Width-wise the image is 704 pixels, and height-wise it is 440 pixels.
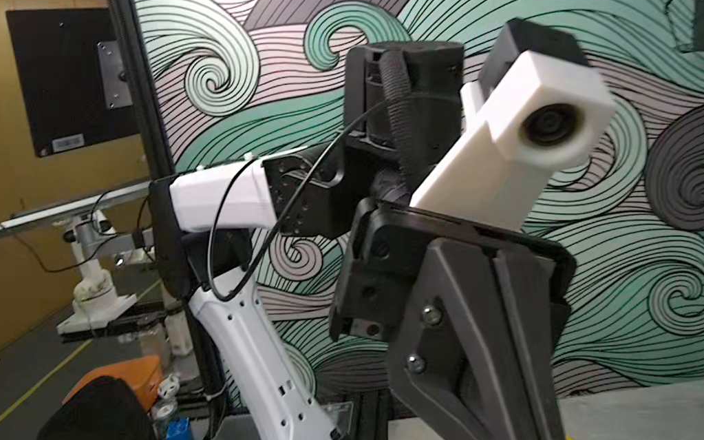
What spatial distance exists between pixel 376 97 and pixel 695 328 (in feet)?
2.43

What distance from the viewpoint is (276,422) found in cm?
51.0

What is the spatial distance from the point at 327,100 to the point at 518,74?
1.978 ft

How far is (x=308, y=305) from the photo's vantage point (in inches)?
33.36

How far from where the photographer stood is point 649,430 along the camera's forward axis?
26.08 inches

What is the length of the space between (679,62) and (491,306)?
2.274 ft

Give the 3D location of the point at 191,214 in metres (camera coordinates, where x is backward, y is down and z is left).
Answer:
(-0.507, -0.008, 0.177)

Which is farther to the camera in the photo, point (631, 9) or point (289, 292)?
point (289, 292)

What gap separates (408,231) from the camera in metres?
0.19

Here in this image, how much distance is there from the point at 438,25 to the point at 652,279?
488 mm

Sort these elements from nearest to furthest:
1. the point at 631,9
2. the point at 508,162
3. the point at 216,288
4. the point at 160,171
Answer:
1. the point at 508,162
2. the point at 216,288
3. the point at 631,9
4. the point at 160,171

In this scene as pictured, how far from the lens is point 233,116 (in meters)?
0.76

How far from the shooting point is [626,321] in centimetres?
76.6

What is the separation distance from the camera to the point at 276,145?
30.20 inches

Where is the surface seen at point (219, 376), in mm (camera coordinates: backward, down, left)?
(-866, 255, 239)

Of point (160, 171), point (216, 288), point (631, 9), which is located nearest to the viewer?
point (216, 288)

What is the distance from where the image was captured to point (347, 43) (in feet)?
2.32

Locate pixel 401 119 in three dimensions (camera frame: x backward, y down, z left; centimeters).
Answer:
(-24.3, -5.1, -2.6)

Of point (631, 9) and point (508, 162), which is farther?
point (631, 9)

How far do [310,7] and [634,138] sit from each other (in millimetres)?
520

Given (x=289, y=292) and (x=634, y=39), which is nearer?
(x=634, y=39)

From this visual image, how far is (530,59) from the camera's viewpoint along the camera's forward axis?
0.15 metres

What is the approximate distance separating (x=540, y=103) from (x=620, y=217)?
0.67 metres
